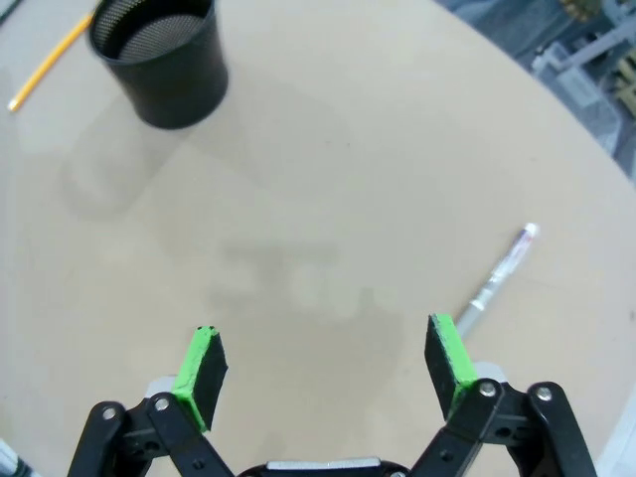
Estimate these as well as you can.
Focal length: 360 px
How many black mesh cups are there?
Just one
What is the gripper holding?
Nothing, it's empty
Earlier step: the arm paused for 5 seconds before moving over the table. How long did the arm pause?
5 seconds
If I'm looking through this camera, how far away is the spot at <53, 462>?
21.1 centimetres.
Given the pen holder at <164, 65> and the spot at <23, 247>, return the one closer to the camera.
The pen holder at <164, 65>.
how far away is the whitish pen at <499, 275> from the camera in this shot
27.8 centimetres.
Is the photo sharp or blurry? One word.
Blurry
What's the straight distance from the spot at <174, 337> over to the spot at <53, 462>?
18.3 centimetres.
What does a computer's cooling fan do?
It moves air to carry heat away from the parts inside.
